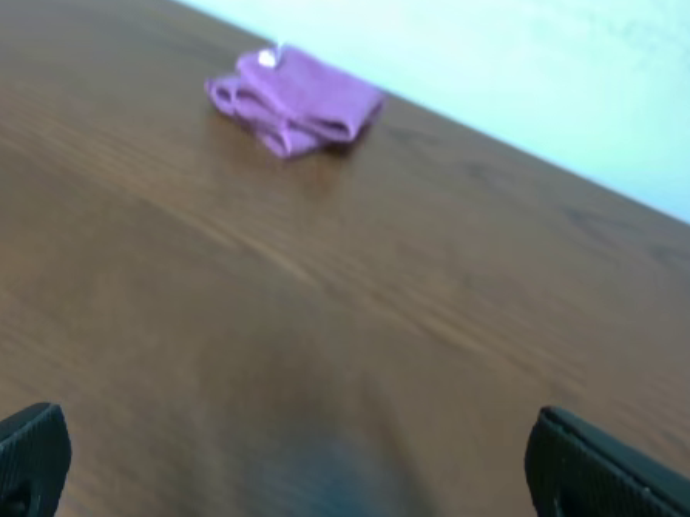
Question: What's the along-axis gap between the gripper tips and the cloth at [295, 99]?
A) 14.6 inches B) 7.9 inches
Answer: A

